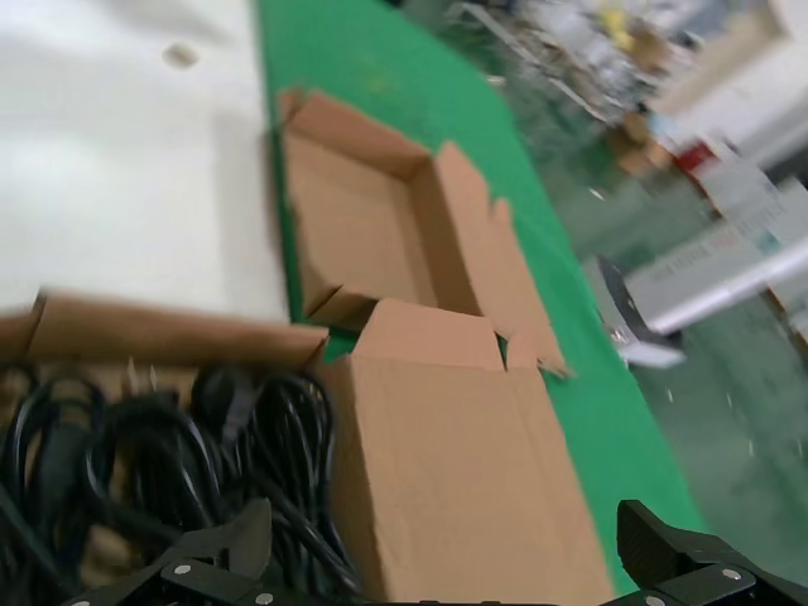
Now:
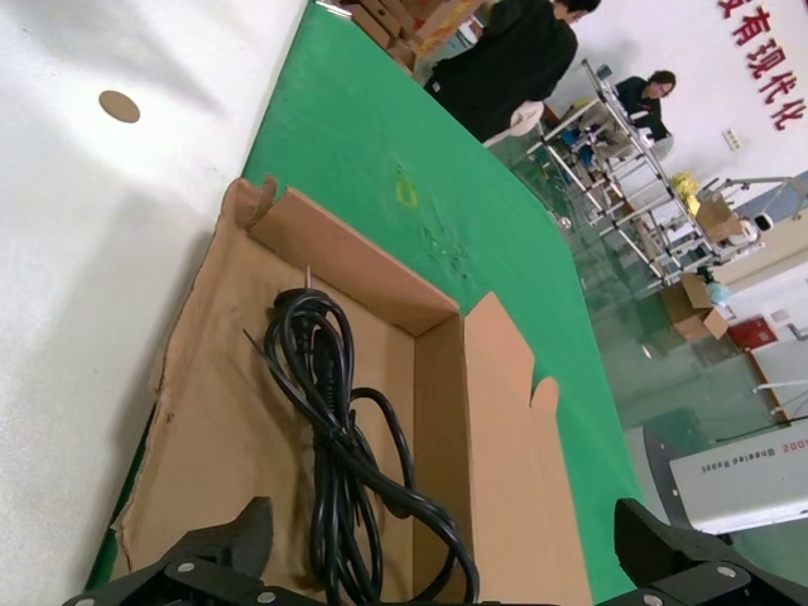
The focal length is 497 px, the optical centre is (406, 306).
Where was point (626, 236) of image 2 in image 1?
[559, 83]
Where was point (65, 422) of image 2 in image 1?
[247, 242]
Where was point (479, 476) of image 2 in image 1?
[469, 248]
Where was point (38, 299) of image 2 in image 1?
[205, 182]
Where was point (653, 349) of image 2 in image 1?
[602, 190]
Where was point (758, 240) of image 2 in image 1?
[693, 63]
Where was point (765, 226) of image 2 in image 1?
[696, 46]
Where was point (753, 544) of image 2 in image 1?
[705, 338]
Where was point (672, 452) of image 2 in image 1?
[625, 272]
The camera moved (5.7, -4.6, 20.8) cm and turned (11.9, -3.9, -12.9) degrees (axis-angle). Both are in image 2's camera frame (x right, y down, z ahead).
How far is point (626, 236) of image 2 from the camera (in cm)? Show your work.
Match in image 1: (559, 83)
Lens distortion: small
With the camera's turn undone = (559, 83) rotated by (-11.9, 3.9, 12.9) degrees = (620, 234)
Disparity in x = 620 − 626 = -6 px, too small to triangulate
Depth by eye ≈ 487.4 cm
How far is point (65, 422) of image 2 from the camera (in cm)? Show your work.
Match in image 1: (247, 242)
Lens distortion: small
With the camera's turn undone = (247, 242) rotated by (-11.9, 3.9, 12.9) degrees = (291, 316)
Disparity in x = 291 − 65 = 226 px
Pixels from centre = 291 − 406 = -115 px
Depth = (focal length × move right − pixels from centre × move ahead) / disparity = (497 × 5.7 − (-115) × 20.8) / 226 = (2832.9 − (-2392)) / 226 = 5224.9 / 226 = 23.1 cm
